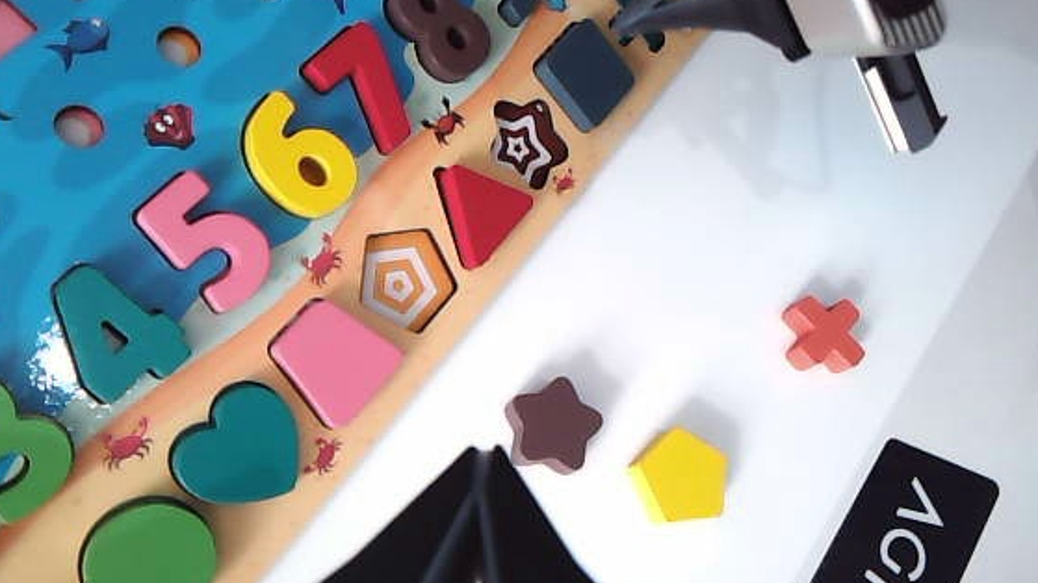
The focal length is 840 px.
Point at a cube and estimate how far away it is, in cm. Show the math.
Location: (583, 77)
Edge pixels: (557, 39), (612, 108)
Span in the image = √((612 - 557)² + (108 - 39)²) = 88 px
Actual span ≈ 3.4 cm
Depth = focal length × actual span / span in the image = 840 × 3.4 / 88 = 32.5 cm
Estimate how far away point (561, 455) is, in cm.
29.2
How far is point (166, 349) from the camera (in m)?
0.24
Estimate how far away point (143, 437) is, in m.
0.24
